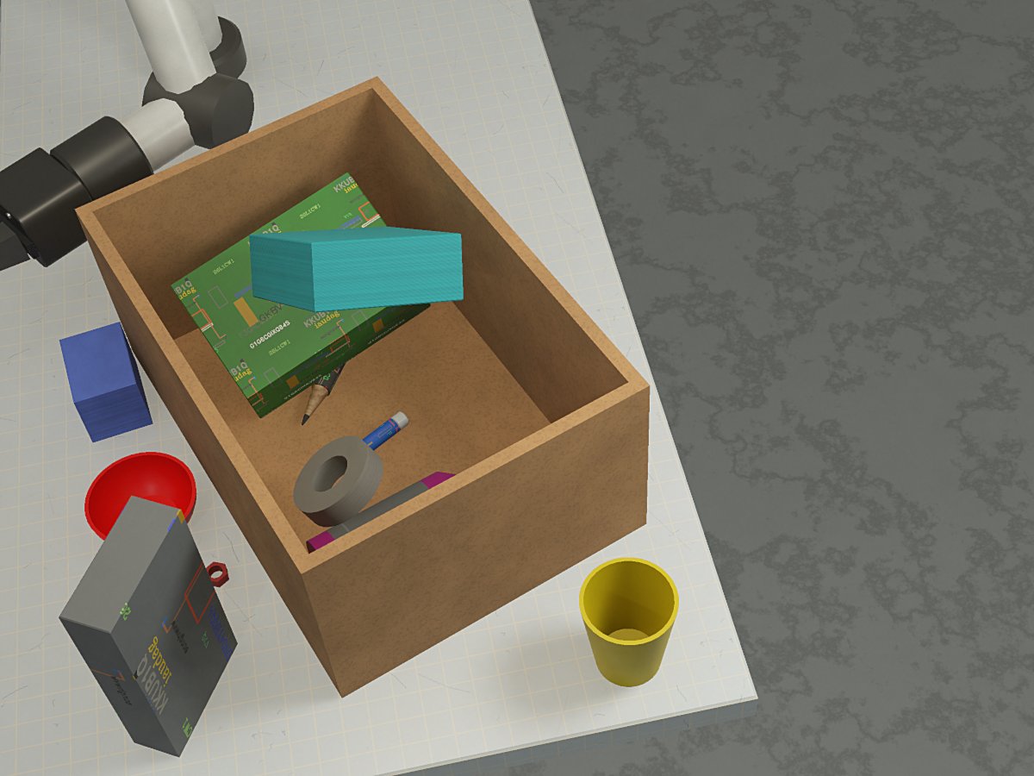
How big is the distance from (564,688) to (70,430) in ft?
1.517

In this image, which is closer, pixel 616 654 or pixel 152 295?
pixel 616 654

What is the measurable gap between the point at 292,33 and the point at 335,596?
0.744 m

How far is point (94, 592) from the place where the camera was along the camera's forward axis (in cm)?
90.4

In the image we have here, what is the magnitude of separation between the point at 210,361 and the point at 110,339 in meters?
0.086

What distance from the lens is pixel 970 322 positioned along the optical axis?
2.167 m

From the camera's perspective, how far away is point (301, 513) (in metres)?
1.143

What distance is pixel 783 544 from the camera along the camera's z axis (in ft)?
6.413

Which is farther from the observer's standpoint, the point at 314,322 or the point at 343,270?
the point at 314,322

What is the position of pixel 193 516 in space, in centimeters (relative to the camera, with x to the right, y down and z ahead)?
(-24.9, 9.9, 115.0)

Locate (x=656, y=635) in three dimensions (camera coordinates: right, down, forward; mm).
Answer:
(91, 161, 976)

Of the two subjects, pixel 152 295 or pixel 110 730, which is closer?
pixel 110 730

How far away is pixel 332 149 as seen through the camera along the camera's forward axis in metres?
1.209

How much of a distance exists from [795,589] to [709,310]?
0.480m

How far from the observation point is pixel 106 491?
1144 mm

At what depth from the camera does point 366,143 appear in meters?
1.225

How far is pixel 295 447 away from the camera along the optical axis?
1.181 metres
